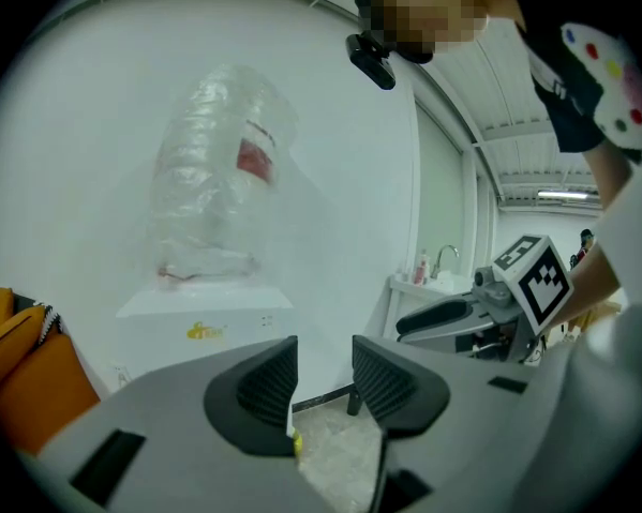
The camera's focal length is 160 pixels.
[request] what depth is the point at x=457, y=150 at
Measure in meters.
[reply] approx. 1.658 m
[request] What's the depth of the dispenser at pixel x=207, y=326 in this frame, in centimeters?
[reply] approx. 20.2 cm
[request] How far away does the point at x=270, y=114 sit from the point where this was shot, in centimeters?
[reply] approx. 27.1 cm
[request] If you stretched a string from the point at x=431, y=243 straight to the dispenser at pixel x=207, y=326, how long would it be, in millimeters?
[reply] approx. 1595 mm
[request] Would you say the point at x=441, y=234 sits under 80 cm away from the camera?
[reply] no
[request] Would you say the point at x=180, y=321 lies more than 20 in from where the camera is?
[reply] no
